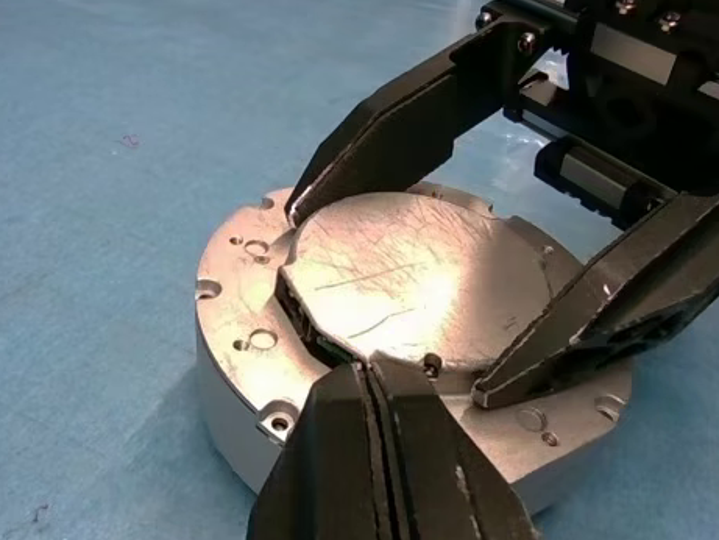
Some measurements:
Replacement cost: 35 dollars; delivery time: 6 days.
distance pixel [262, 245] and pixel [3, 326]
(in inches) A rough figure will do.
3
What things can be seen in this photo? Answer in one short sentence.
A round metal housing and black gripper fingers are in view on a blue surface.
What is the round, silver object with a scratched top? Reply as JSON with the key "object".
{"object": "round metal housing"}
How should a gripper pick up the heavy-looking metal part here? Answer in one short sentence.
Grip it firmly on opposite sides and lift it slowly, keeping it level.
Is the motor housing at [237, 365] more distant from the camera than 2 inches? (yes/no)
yes
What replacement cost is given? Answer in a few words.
35 dollars
